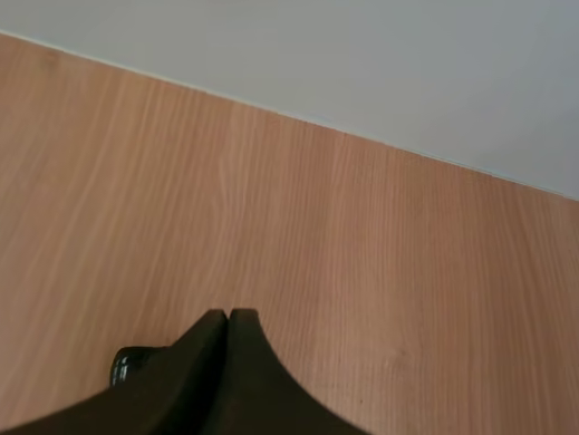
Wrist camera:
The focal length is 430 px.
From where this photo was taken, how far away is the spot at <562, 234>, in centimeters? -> 36.4
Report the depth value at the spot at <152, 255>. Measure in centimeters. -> 26.3
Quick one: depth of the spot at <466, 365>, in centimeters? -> 29.4
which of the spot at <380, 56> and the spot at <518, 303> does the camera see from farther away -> spot at <518, 303>
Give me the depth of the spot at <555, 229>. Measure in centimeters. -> 36.4
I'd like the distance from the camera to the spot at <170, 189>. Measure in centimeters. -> 28.2
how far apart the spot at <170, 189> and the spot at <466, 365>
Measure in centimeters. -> 23.1
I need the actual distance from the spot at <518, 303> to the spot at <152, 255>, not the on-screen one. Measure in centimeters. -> 26.4
